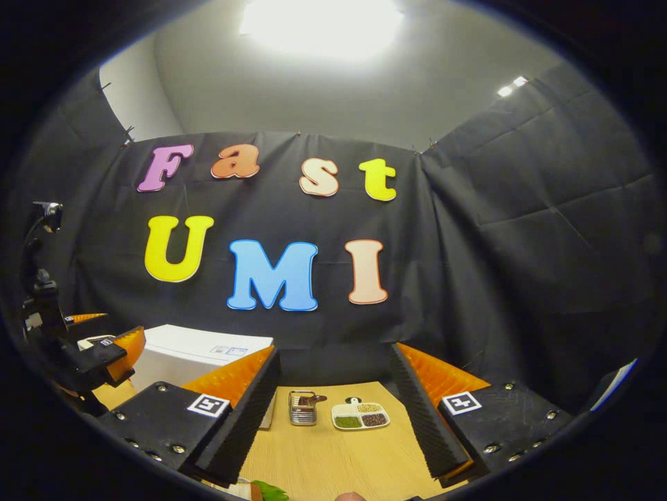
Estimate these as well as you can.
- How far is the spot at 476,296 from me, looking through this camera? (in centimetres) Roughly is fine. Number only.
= 75
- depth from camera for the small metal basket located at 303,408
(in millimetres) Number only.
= 438
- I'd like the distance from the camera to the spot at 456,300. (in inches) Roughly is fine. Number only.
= 32
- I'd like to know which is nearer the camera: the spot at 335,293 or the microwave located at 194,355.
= microwave located at 194,355
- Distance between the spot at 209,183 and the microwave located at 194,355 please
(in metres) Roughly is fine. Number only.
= 0.82
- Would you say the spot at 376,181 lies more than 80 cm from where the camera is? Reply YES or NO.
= YES
